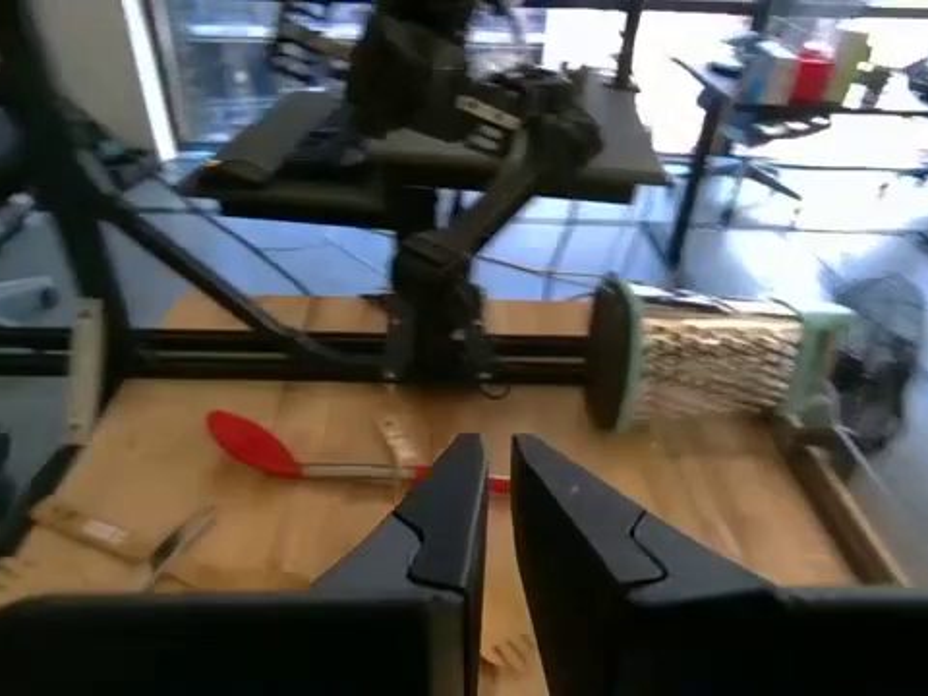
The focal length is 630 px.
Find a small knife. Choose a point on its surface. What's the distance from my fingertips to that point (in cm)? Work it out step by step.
Where the fingertips would meet: pixel (503, 455), depth ≈ 10.9 cm
Small knife: pixel (182, 538), depth ≈ 54.1 cm
Ahead = object depth - fingertip depth = 54.1 - 10.9 = 43.2 cm
Right of the fingertips ≈ -23.6 cm
Down from the fingertips ≈ 14.6 cm
Distance = sqrt(ahead^2 + right^2 + down^2) = sqrt(43.2^2 + (-23.6)^2 + 14.6^2) = 51.3 cm
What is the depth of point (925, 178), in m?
3.568
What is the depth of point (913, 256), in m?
2.984
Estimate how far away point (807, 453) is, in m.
0.635
